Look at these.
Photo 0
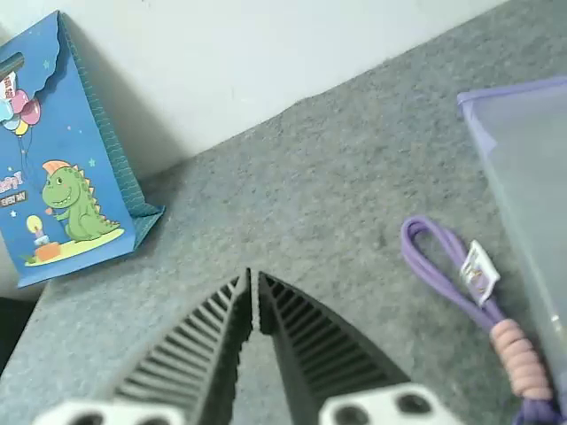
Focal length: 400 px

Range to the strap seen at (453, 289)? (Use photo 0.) From the lens, the strap seen at (453, 289) is about 245 millimetres away.
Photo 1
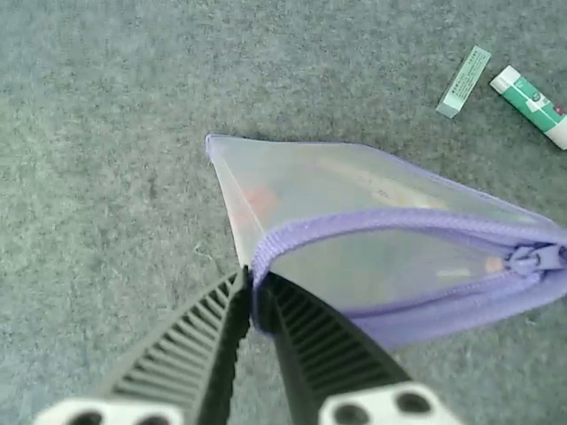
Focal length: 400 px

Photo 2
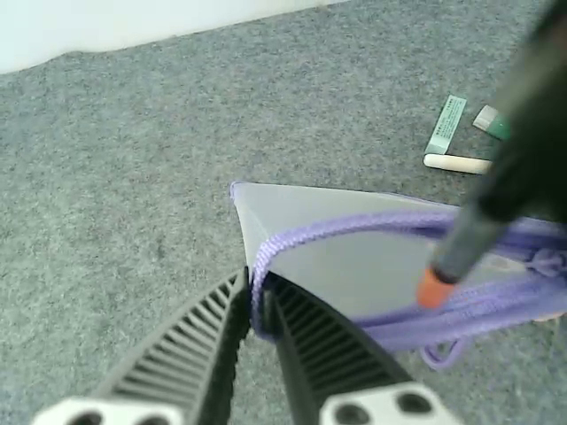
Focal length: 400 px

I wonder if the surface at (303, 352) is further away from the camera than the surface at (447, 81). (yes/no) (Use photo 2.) No.
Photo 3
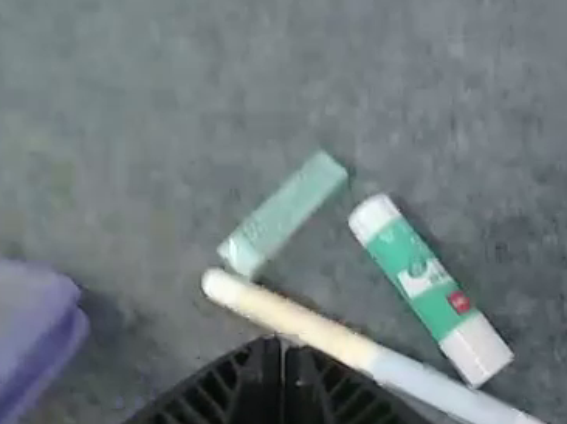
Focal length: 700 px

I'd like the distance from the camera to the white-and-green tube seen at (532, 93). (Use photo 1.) The white-and-green tube seen at (532, 93) sits 328 millimetres from the camera.
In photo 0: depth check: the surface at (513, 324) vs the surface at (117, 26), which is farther Between the surface at (117, 26) and the surface at (513, 324), the one that lies farther from the camera is the surface at (117, 26).
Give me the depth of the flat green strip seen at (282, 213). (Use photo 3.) From the lens, the flat green strip seen at (282, 213) is about 301 millimetres away.
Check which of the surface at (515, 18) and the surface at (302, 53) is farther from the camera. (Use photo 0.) Comparing the surface at (302, 53) and the surface at (515, 18), the more distant object is the surface at (302, 53).
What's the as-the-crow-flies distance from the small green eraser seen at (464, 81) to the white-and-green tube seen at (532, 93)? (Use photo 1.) From the small green eraser seen at (464, 81) to the white-and-green tube seen at (532, 93) it is 54 millimetres.
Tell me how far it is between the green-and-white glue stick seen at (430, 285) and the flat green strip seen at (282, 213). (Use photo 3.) The distance from the green-and-white glue stick seen at (430, 285) to the flat green strip seen at (282, 213) is 72 millimetres.
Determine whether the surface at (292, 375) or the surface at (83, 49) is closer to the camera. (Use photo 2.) Measured from the camera, the closer of the surface at (292, 375) and the surface at (83, 49) is the surface at (292, 375).
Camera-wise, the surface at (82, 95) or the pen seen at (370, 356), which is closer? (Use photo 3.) Looking at the surface at (82, 95) and the pen seen at (370, 356), the camera sits closer to the pen seen at (370, 356).
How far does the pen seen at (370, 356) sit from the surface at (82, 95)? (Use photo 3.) The distance from the surface at (82, 95) to the pen seen at (370, 356) is 182 millimetres.
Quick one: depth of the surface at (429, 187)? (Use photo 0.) From the lens, the surface at (429, 187) is about 307 millimetres away.
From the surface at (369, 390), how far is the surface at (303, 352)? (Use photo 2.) The surface at (303, 352) lies at a distance from the surface at (369, 390) of about 19 millimetres.
